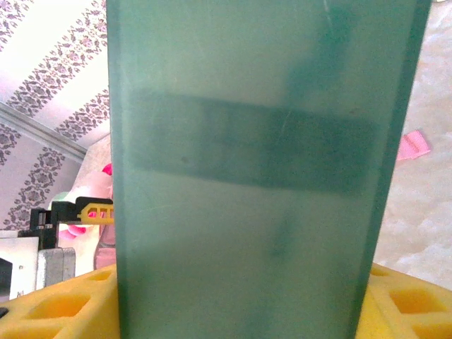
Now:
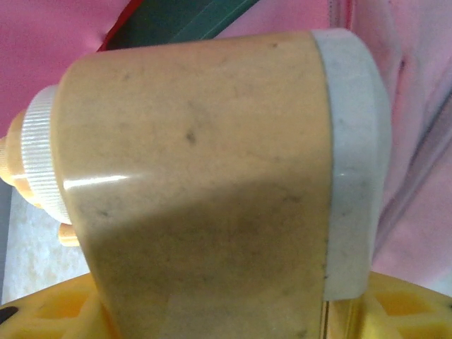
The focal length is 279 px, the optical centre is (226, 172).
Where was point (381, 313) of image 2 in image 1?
on the gripper
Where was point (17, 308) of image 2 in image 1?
on the gripper
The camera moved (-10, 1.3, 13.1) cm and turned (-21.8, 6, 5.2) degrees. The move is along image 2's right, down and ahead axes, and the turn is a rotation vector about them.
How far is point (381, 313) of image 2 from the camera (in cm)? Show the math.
Same point in image 1: it moves with the camera, so can't triangulate
Depth by eye ≈ 6.1 cm
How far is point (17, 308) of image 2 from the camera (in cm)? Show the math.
Same point in image 1: it moves with the camera, so can't triangulate
Depth by eye ≈ 6.3 cm
